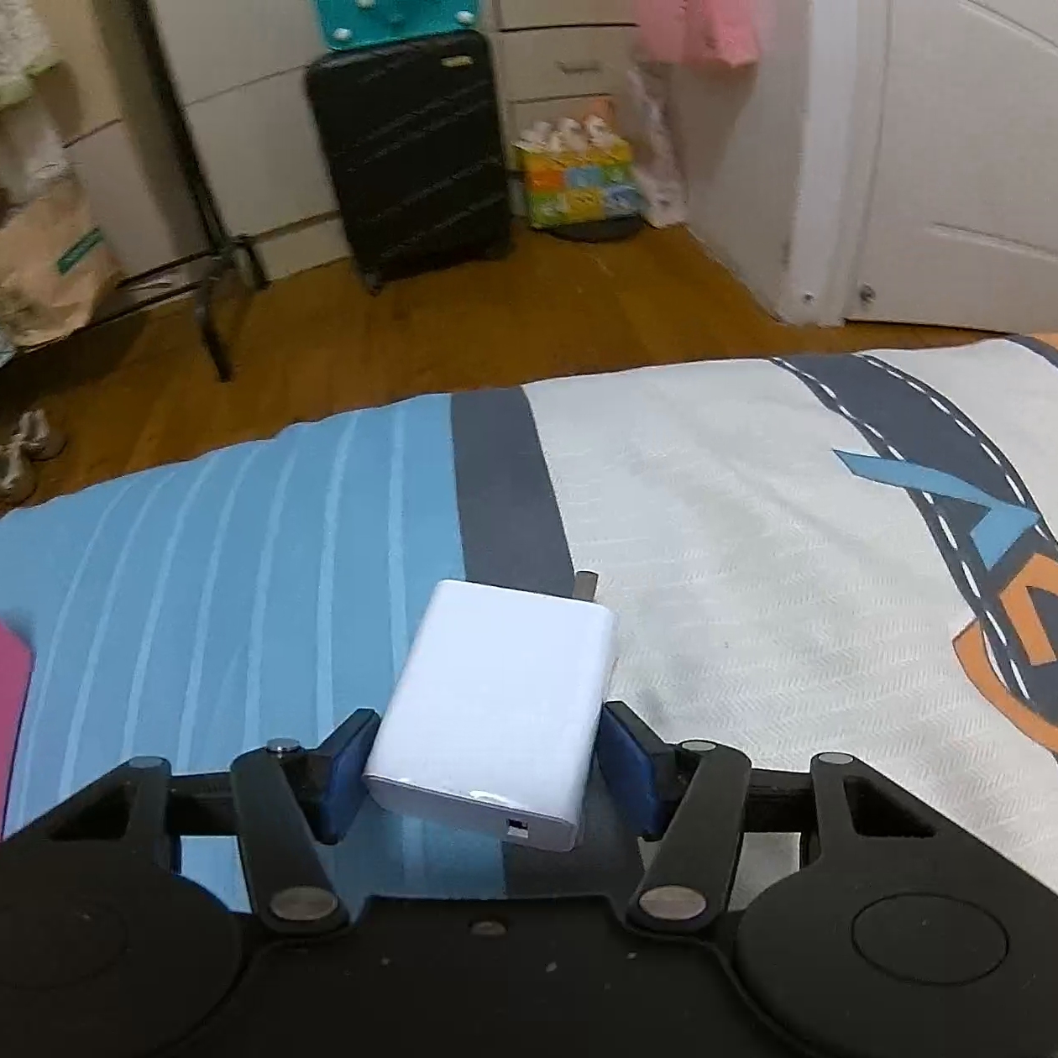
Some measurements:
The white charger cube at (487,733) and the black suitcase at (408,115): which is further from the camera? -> black suitcase
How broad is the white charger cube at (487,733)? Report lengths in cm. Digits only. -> 4.2
